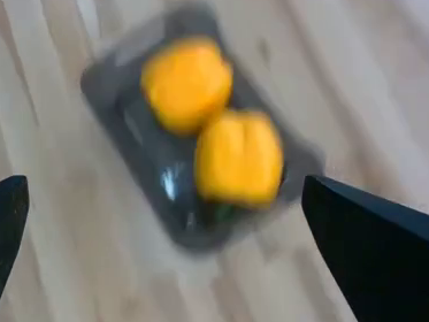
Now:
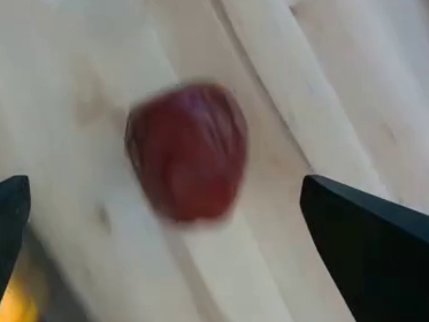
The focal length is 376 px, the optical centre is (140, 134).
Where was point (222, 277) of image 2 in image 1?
[349, 90]
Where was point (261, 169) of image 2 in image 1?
[376, 21]
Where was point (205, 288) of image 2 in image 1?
[337, 97]
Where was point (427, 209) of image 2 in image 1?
out of view
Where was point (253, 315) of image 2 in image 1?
[372, 114]
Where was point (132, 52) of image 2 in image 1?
out of view
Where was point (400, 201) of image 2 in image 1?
out of view
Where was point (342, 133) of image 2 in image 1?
out of view
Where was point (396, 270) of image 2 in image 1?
on the gripper
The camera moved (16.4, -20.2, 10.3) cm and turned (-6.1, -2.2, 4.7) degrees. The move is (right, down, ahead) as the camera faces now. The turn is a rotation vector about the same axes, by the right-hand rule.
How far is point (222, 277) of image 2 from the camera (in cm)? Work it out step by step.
Same point in image 1: (349, 90)
Lens distortion: small
Corrected for the turn = (349, 90) rotated by (6.1, 2.2, -4.7) degrees = (367, 29)
Disparity in y = 29 − 277 = -248 px
Pixels from centre = 29 − 134 = -105 px
Depth = (focal length × move down − pixels from centre × move ahead) ÷ disparity = (376 × (-20.2) − (-105) × 10.3) ÷ (-248) = (-7595.2 − (-1081.5)) ÷ (-248) = -6513.7 ÷ (-248) = 26.3 cm
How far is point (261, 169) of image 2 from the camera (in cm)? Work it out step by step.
Same point in image 1: (376, 21)
Lens distortion: small
Corrected for the turn = (376, 21) rotated by (6.1, 2.2, -4.7) degrees = (395, -49)
Disparity in y = -49 − 169 = -218 px
Pixels from centre = -49 − 134 = -183 px
Depth = (focal length × move down − pixels from centre × move ahead) ÷ disparity = (376 × (-20.2) − (-183) × 10.3) ÷ (-218) = (-7595.2 − (-1884.9)) ÷ (-218) = -5710.3 ÷ (-218) = 26.2 cm
